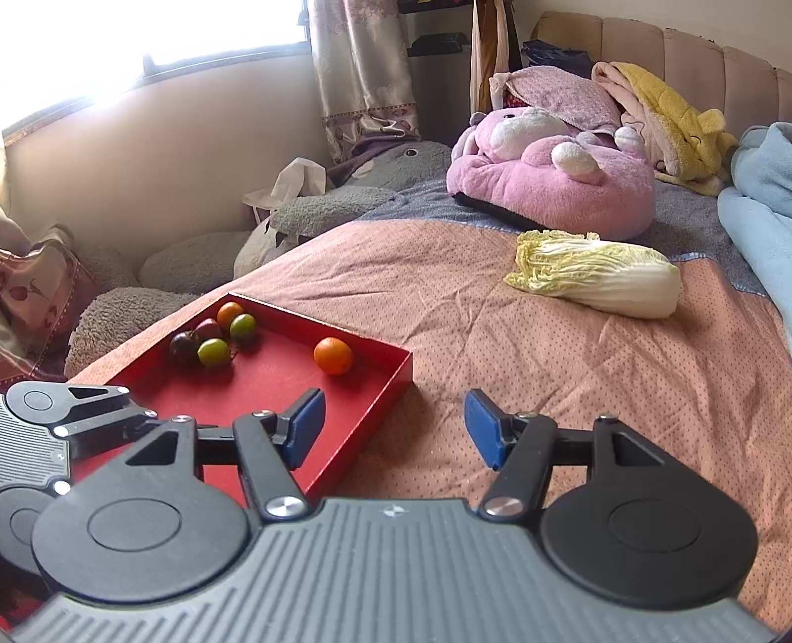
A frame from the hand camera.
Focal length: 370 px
- Before I do anything, I need to know how wide the orange fruit at x=334, y=355 is. Tell me briefly.
- Measured across, the orange fruit at x=334, y=355 comes to 3.6 cm.
- The bedspread at x=702, y=380 — depth? Tell me briefly.
- The range from the camera to the bedspread at x=702, y=380 is 24.8 cm.
- What is the direct line distance between the bedspread at x=702, y=380 and the red tray at x=265, y=376? Tell me briefly.
- The bedspread at x=702, y=380 and the red tray at x=265, y=376 sit about 41.3 cm from each other.
- Estimate the camera's range to the red tray. Tell me briefly.
- Relative to the camera, the red tray sits at a depth of 33.1 cm.
